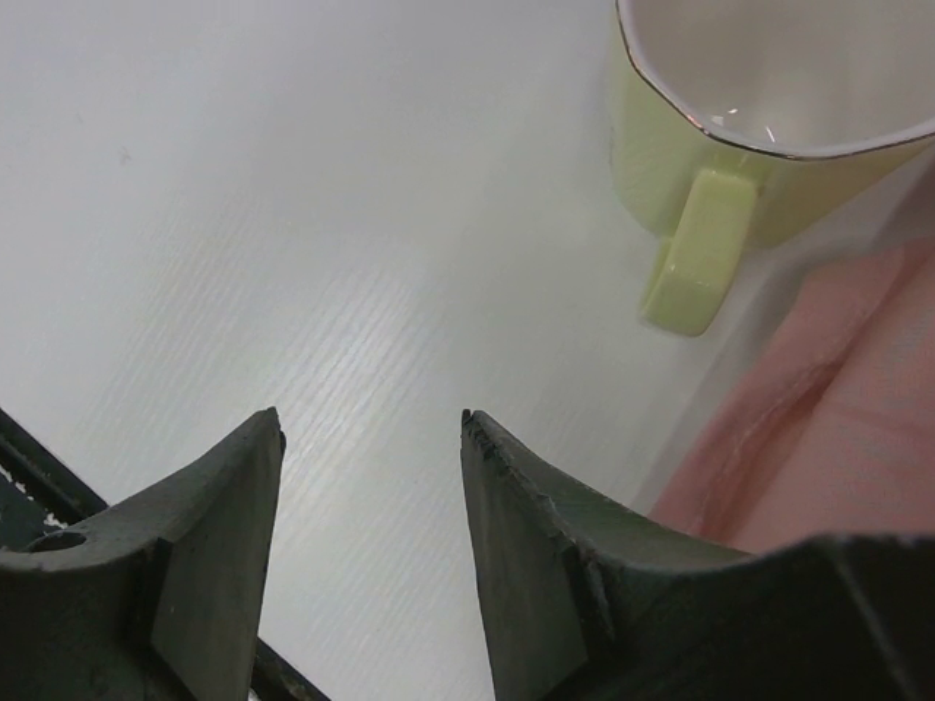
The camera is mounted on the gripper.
(1) Suppose the yellow-green china mug seen at (780, 98) moved straight down the image without any sideways drift. Would it end up in the right half of the frame?
Solution: yes
(2) Does hugging the left side of the frame give more or less clearance from the pink cloth seen at (849, 438) than hugging the right side?
Solution: more
